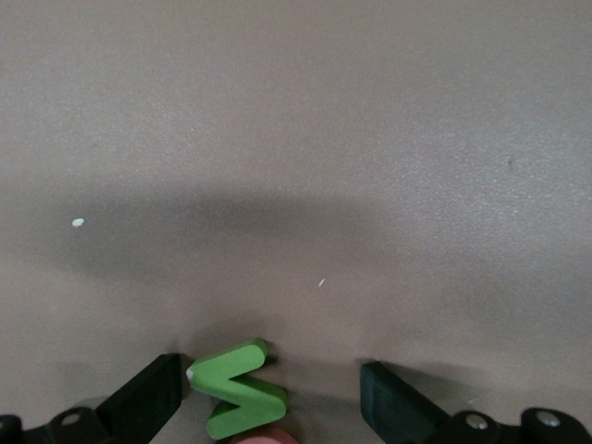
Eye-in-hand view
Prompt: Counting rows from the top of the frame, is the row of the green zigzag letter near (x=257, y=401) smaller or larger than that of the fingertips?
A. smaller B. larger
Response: B

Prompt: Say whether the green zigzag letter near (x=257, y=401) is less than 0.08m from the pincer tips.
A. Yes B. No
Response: A

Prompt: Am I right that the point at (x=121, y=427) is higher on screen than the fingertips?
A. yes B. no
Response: B

